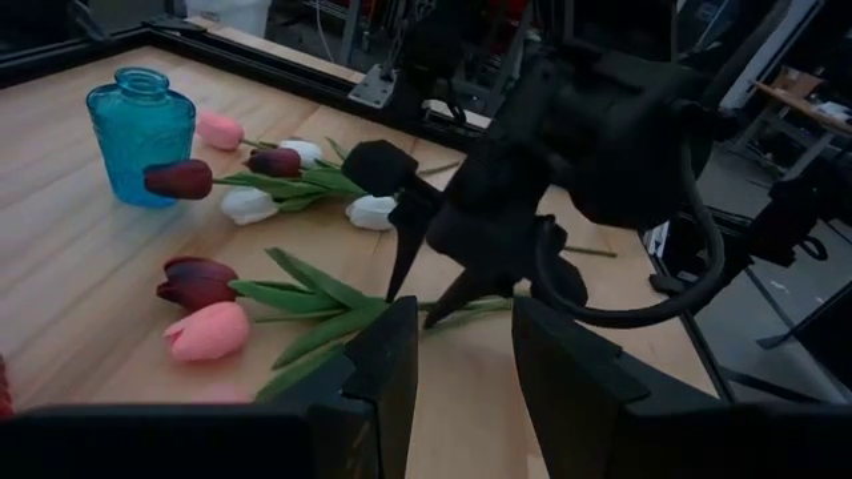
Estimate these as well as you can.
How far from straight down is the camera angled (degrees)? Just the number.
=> 54
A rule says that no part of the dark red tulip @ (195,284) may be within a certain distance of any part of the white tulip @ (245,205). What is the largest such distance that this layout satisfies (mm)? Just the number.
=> 82
